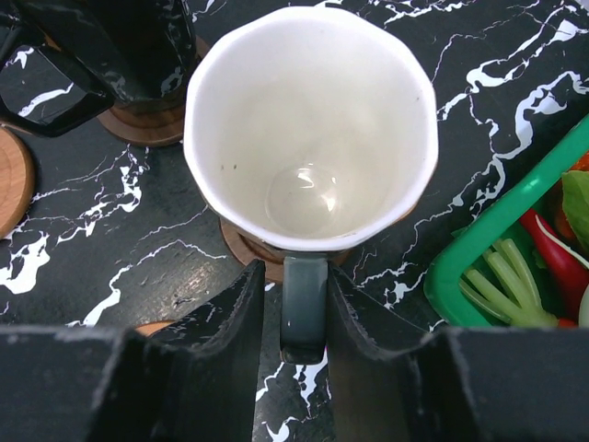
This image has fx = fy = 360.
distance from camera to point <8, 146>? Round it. 0.23 metres
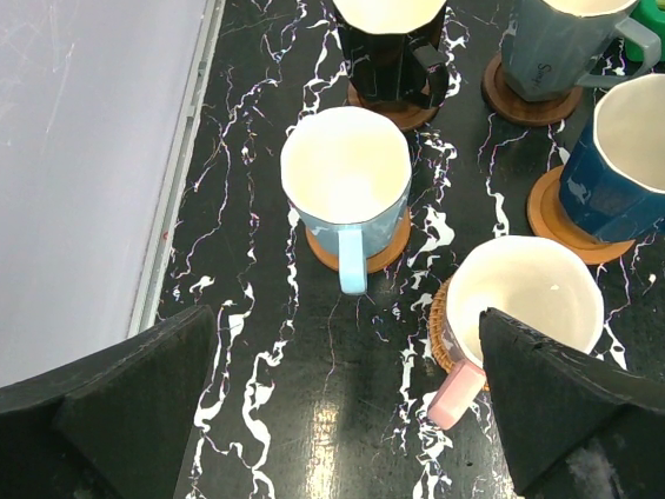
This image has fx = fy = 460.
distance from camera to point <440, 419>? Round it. 0.25 metres
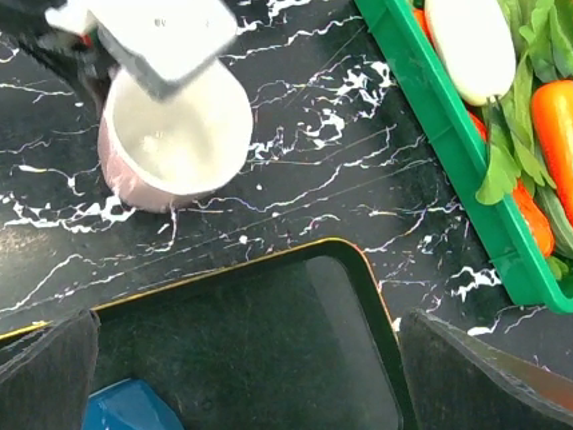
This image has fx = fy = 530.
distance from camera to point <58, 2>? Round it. 0.23 metres
